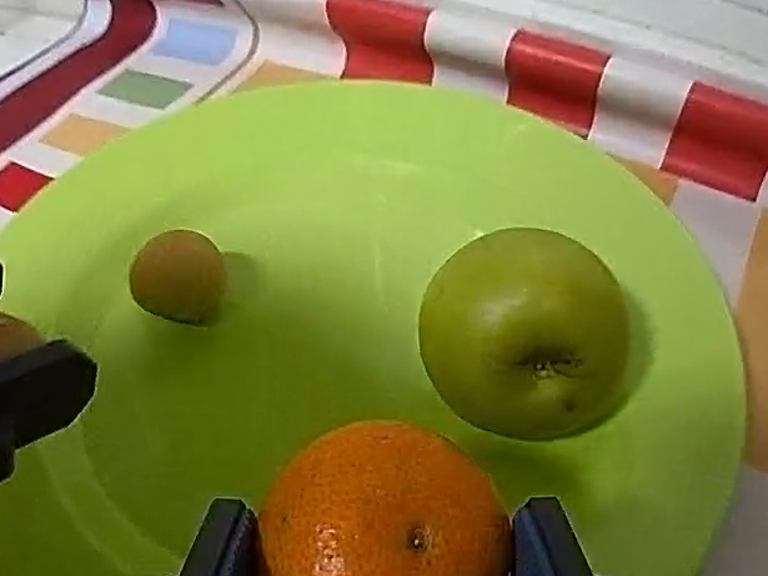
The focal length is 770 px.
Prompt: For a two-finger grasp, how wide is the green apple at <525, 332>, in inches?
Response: about 1.9 in

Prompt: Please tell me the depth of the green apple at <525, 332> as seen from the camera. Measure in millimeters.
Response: about 162 mm

